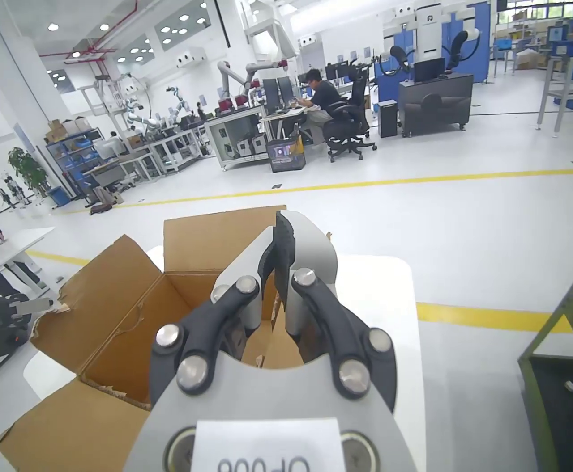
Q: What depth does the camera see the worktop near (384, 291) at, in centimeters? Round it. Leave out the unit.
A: 48
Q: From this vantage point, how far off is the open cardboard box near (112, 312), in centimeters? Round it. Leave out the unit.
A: 38
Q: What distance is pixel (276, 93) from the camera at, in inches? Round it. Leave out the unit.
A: 116
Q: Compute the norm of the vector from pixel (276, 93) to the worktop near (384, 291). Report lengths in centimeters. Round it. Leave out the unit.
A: 316
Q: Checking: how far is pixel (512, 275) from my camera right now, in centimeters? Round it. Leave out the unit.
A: 103
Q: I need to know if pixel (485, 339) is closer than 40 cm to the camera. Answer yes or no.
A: no
